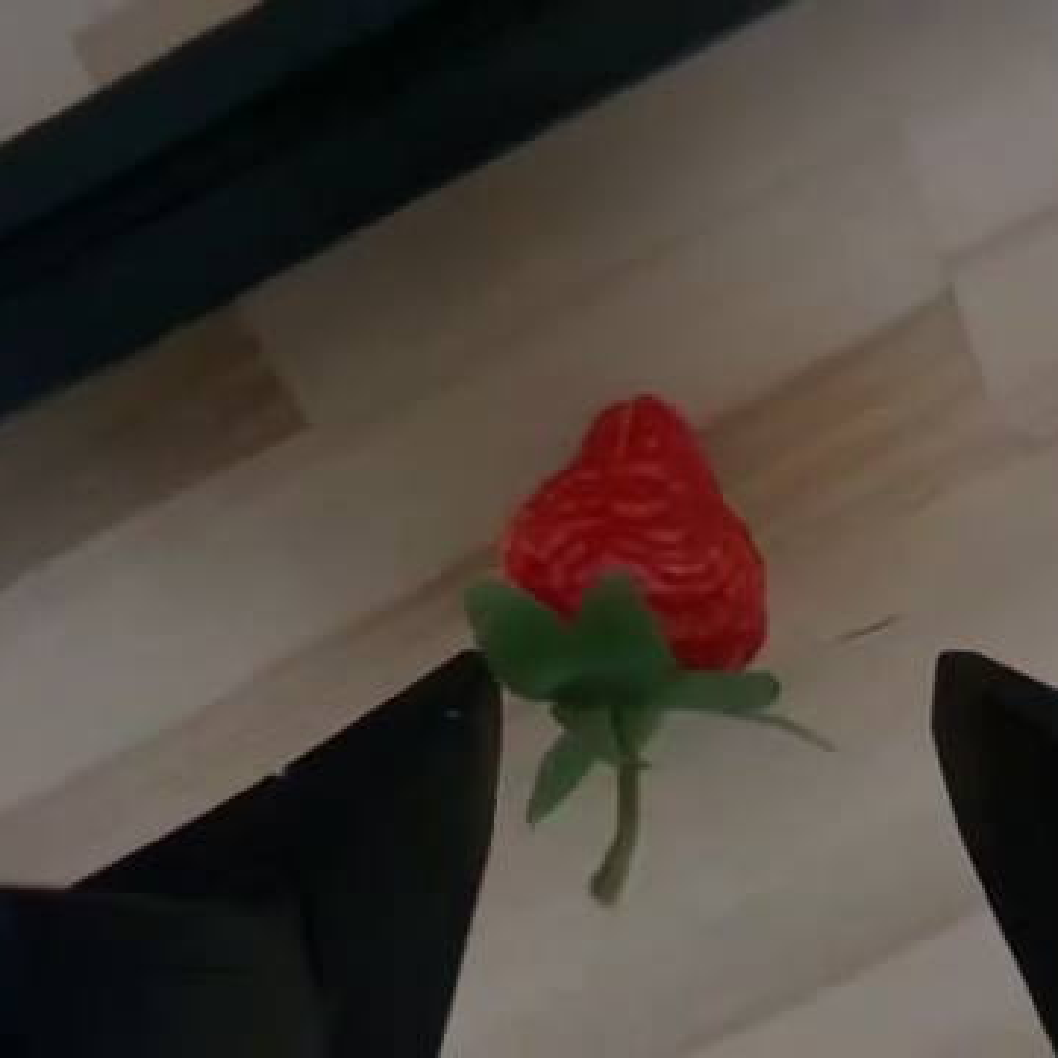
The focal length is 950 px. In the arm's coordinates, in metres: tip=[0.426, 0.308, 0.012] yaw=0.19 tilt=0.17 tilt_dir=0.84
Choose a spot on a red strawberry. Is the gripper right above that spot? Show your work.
Red strawberry: at (636, 556)
Spot straight below the gripper: (723, 703)
Error right in the image ≈ -0.011 m
Error up in the image ≈ 0.021 m
Image right, in the arm's axes = (cos(yaw), sin(yaw)) = (cos(0.19), sin(0.19)) = (0.982, 0.189)
Image up, in the arm's axes = (-sin(yaw), cos(yaw)) = (-0.189, 0.982)
Move = error right × image right + error up × image up = -0.011 × (0.982, 0.189) + 0.021 × (-0.189, 0.982) = (-0.015, 0.019) m
Target = tip + move = (0.426, 0.308) + (-0.015, 0.019) = (0.411, 0.327) m
Distance to move = √((-0.015)² + 0.019²) = 0.024 m
Lined up (within 0.02 m)? 0.024 ≥ 0.02, so no
